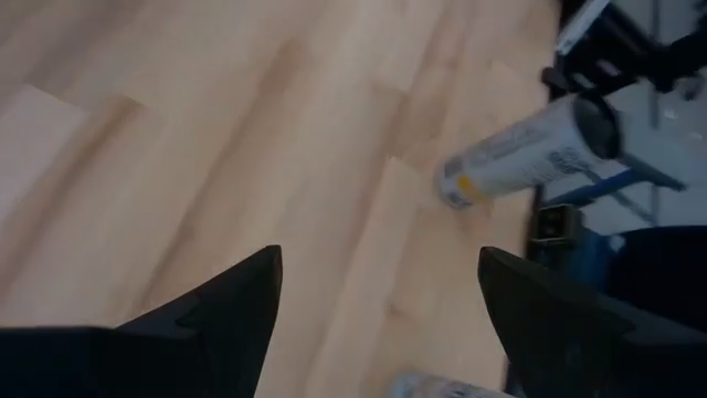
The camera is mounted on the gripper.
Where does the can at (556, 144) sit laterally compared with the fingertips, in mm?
right: 136
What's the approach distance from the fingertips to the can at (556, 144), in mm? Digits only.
164
